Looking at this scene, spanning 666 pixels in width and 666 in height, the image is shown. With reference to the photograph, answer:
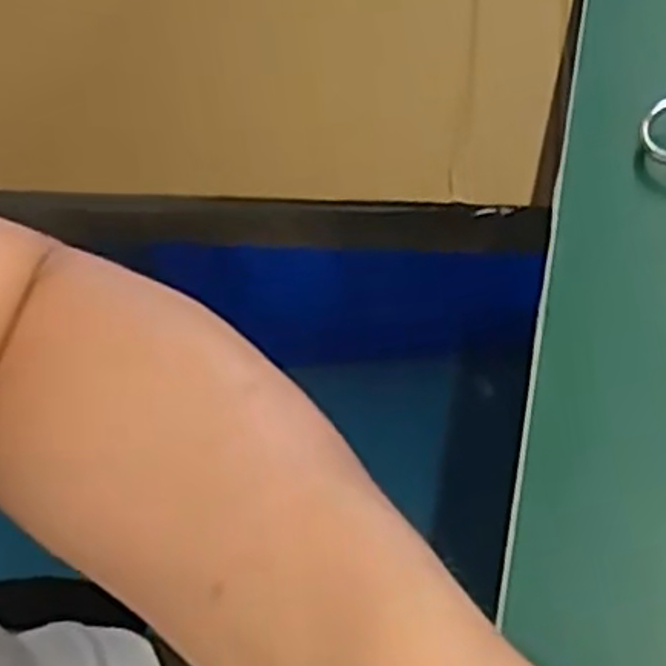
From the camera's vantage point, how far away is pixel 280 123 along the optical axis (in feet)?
2.368

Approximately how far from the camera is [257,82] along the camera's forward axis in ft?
2.306

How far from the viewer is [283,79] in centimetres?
69.4

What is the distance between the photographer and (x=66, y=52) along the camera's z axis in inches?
28.02

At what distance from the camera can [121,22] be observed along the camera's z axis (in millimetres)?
683

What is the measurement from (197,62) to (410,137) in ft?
0.548

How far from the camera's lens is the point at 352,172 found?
731 millimetres

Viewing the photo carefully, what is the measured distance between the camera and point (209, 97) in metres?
0.721

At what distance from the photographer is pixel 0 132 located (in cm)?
76.0

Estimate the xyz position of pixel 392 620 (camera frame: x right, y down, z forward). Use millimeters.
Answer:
(15, 65, 230)

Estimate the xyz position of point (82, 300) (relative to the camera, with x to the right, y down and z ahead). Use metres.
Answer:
(-0.088, -0.014, 0.359)

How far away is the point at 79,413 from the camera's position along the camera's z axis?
32.8 cm

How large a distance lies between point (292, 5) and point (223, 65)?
0.082 meters

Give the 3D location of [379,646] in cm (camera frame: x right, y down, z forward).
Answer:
(1.2, 7.0, 22.8)
